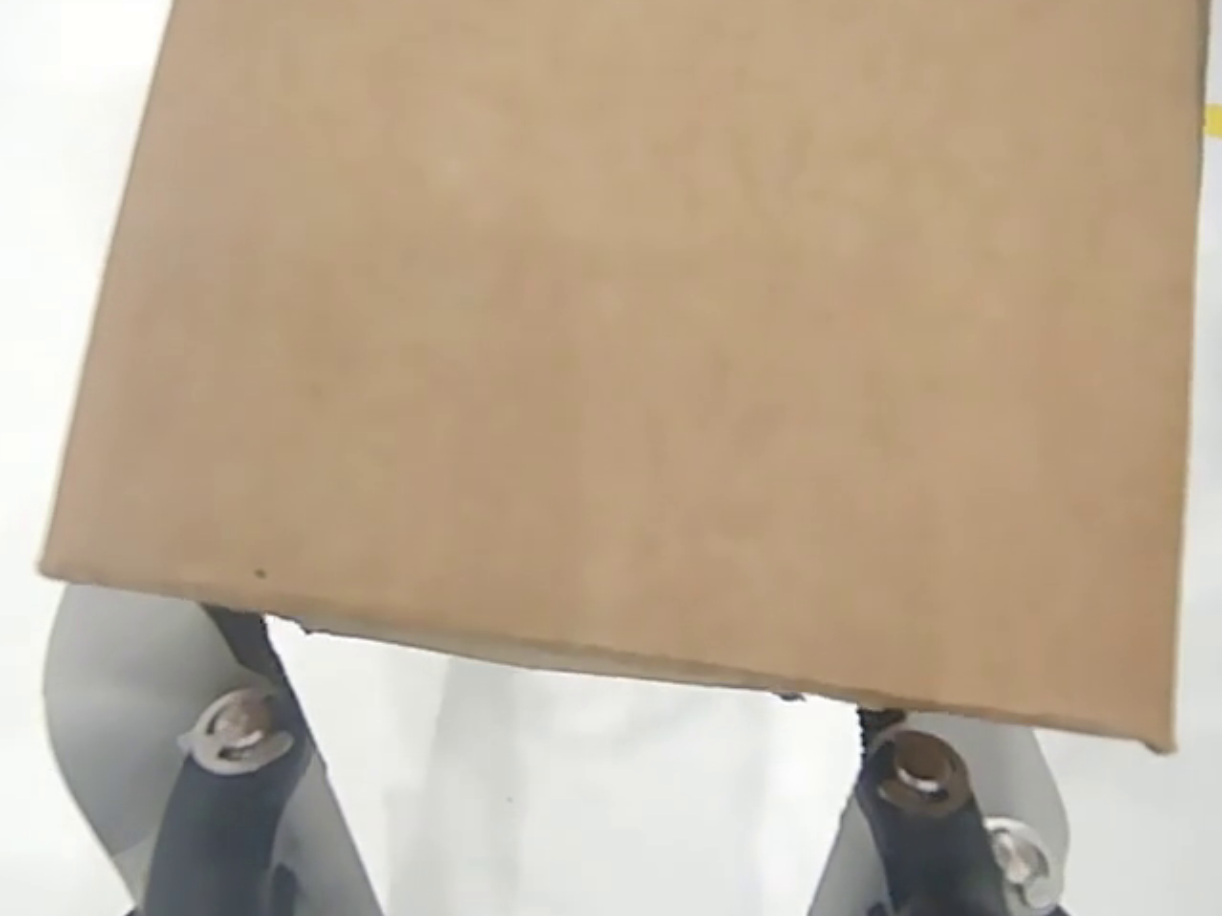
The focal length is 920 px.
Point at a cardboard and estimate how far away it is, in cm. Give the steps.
Location: (654, 226)
Edge pixels: (153, 85), (1193, 279)
Span in the image = sqrt((1193 - 153)**2 + (279 - 85)**2) = 1058 px
Actual span ~ 9.1 cm
Depth = focal length * actual span / span in the image = 920 * 9.1 / 1058 = 7.9 cm
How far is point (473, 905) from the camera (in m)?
0.228
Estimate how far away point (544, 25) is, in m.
0.076
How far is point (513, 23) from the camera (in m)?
0.076
